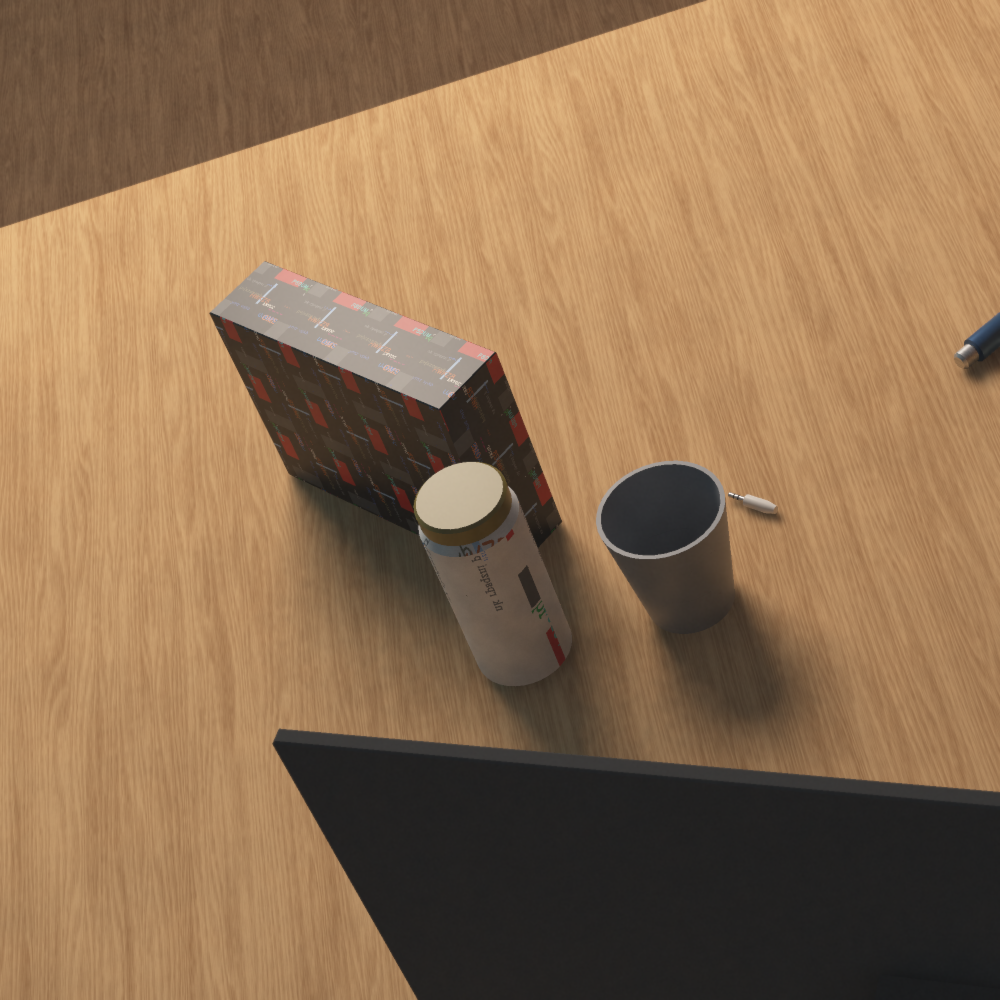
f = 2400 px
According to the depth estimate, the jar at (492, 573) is 1.4 m from the camera.
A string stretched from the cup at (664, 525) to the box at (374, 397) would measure 0.2 m.
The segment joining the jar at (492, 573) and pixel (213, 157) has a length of 2.3 m.
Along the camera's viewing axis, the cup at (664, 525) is 1.5 m out.
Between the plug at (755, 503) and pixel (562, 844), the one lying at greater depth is the plug at (755, 503).
